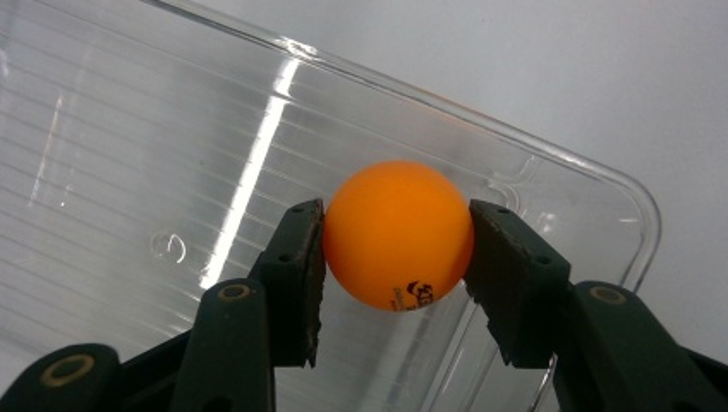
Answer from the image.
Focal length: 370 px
Operator: how far away is the orange ping-pong ball @ <397, 234> from the camera in this shot
(Unit: centimeters)
Robot: 7.6 centimetres
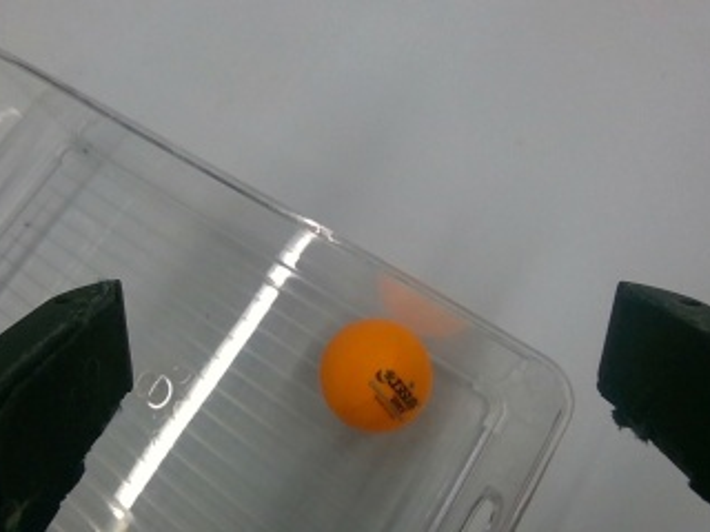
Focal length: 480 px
Operator: how far away is the spot at <134, 504> from the camera in this shot
(Unit: centimeters)
Robot: 19.3 centimetres
